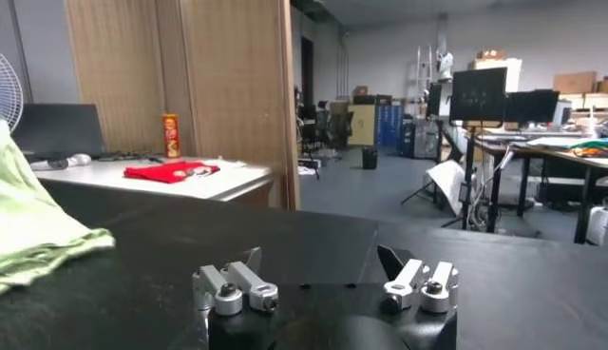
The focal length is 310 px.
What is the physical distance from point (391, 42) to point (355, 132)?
7.013 feet

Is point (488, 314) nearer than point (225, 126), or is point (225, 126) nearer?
point (488, 314)

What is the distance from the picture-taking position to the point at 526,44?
6.176 metres

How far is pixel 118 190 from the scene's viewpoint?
2.979 ft

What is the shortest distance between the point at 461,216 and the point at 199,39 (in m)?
2.642

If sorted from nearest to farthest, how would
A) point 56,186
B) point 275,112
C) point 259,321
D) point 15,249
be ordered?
point 259,321, point 15,249, point 56,186, point 275,112

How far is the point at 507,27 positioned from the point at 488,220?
6.077 m

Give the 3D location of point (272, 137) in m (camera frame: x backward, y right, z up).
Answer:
(-1.619, -0.173, 0.221)

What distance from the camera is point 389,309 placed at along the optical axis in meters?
0.151

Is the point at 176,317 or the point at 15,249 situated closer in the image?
the point at 176,317

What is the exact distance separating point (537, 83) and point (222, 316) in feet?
26.057

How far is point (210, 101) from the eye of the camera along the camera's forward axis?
160.0 cm

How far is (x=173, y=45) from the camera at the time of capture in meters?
1.789

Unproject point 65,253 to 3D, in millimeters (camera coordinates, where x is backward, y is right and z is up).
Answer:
(-474, -368, -112)

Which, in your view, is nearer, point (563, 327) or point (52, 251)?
point (563, 327)

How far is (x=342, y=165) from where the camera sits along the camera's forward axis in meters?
5.583

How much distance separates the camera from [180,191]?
35.50 inches

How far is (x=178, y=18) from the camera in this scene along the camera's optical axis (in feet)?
4.946

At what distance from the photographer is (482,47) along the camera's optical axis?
6.454m

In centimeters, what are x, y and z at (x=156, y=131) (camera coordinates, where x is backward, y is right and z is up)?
(-200.0, -96.0, 31.1)

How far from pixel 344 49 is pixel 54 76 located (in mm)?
5696

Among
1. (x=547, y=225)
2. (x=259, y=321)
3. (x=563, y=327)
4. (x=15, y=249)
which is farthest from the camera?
(x=547, y=225)

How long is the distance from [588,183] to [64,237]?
2431mm
